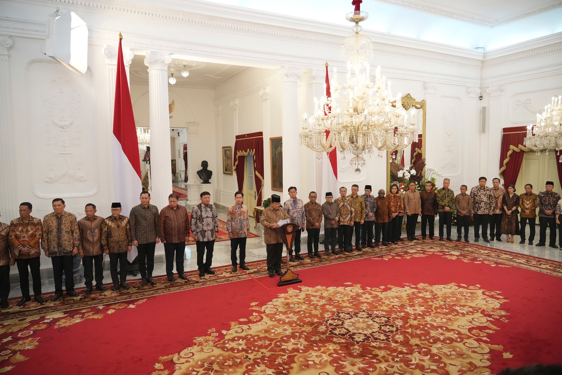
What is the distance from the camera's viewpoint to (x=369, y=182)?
30.3ft

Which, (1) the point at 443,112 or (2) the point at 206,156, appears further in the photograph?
(2) the point at 206,156

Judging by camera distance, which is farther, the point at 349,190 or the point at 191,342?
the point at 349,190

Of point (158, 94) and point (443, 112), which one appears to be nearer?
point (158, 94)

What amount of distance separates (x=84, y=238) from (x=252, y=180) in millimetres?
6741

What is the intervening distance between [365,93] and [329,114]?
534mm

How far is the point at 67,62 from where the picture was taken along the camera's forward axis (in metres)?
5.56

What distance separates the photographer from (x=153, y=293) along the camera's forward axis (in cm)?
544

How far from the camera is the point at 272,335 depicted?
4094 millimetres

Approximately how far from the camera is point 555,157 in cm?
952

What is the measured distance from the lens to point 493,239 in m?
8.56

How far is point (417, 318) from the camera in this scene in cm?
449

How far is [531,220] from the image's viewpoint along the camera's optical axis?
8.09 meters

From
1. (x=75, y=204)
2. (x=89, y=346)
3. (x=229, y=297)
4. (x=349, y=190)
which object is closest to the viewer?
(x=89, y=346)

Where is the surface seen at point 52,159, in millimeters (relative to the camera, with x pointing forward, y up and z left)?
(6168, 486, 3951)

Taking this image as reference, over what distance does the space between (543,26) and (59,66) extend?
11.4m

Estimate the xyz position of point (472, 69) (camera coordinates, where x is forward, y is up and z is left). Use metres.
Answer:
(10.70, 3.55, -5.76)

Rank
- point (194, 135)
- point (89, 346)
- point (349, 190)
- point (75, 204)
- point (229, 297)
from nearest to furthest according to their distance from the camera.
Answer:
point (89, 346) → point (229, 297) → point (75, 204) → point (349, 190) → point (194, 135)

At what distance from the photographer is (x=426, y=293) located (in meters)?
5.31

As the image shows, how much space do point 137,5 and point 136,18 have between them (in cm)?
22

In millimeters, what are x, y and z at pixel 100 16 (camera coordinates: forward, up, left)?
(6277, 3011, 3168)

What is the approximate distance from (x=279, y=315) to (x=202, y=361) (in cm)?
128

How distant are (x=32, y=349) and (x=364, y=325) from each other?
12.2ft
